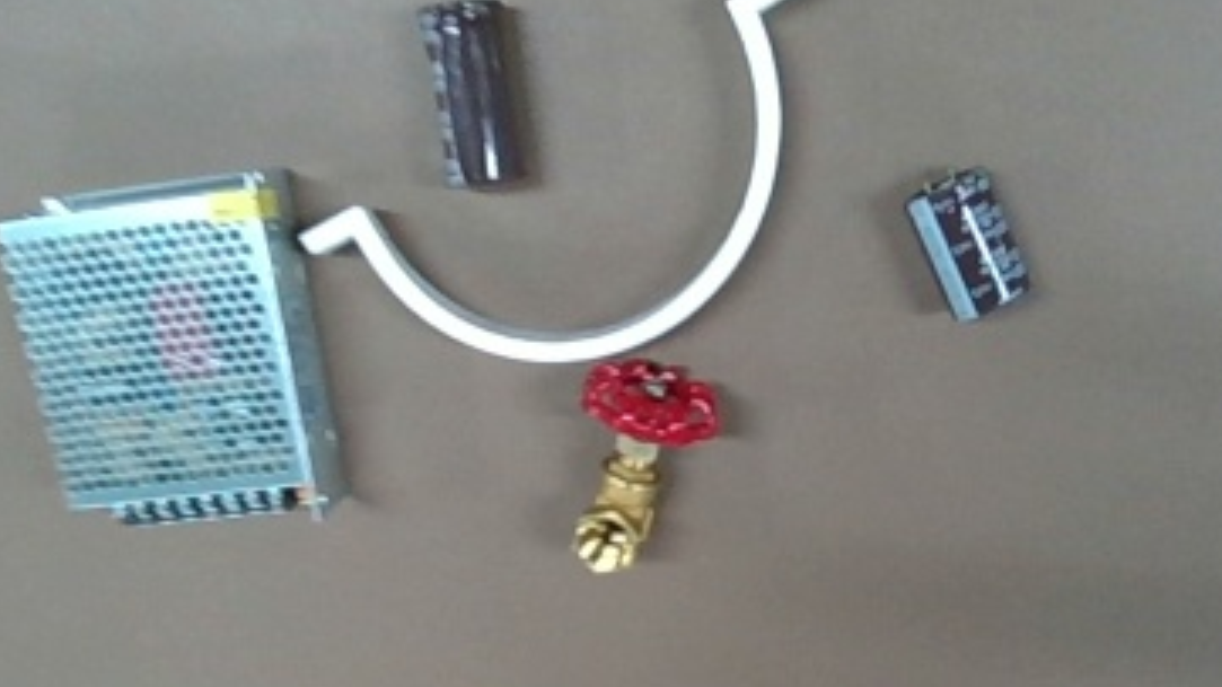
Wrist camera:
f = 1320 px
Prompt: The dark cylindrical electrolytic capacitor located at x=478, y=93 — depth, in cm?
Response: I'd estimate 45.5 cm.

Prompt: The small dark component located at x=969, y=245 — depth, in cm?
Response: I'd estimate 45.5 cm.

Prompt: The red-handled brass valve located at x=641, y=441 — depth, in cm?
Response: I'd estimate 48.4 cm.

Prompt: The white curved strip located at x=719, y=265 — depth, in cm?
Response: I'd estimate 46.9 cm.

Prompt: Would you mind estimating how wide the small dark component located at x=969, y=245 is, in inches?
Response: Looks like 1.2 in.

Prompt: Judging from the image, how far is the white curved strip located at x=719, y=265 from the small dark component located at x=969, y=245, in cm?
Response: It's about 8.7 cm.

